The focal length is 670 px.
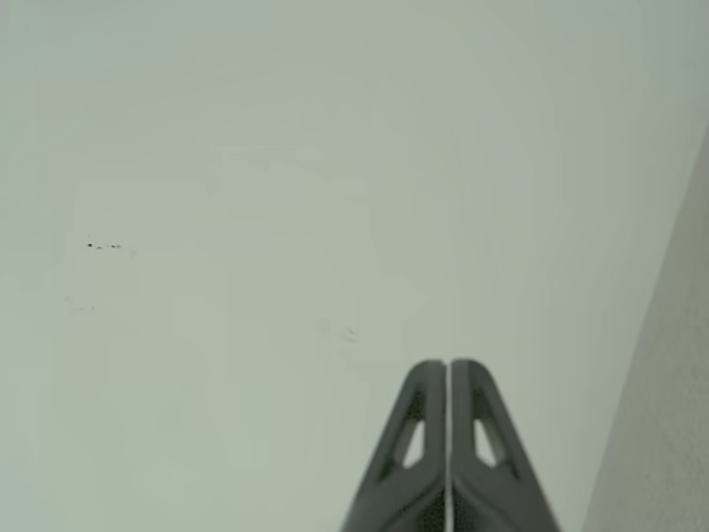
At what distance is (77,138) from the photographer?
0.622 m

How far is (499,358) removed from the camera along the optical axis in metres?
0.700

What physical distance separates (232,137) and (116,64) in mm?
106

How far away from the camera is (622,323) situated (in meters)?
0.666

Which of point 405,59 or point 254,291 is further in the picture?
point 254,291

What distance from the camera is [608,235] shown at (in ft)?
2.059

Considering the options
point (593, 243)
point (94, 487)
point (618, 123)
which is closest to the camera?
point (618, 123)

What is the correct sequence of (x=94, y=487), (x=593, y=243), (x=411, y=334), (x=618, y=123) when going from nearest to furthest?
(x=618, y=123) < (x=593, y=243) < (x=411, y=334) < (x=94, y=487)

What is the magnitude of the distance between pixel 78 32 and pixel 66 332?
0.933ft

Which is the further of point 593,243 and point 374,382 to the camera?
point 374,382

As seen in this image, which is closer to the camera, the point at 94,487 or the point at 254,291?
the point at 254,291

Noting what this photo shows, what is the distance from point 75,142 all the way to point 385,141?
0.268 metres

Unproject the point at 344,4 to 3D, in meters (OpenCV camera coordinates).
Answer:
(-0.006, -0.212, 0.574)

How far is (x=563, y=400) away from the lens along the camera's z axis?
0.721 metres

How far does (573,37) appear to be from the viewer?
1.819ft

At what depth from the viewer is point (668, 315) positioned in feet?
1.224

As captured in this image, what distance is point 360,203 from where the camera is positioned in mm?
648

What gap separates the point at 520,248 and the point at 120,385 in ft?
1.430

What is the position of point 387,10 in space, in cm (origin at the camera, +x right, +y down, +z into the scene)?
(2.9, -20.8, 57.0)

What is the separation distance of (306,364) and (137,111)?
0.279 m

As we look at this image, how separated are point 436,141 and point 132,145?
266 millimetres

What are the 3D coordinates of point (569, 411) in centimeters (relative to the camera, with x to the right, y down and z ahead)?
(24.5, 16.5, 72.7)

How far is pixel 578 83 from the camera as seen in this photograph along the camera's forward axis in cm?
57.1
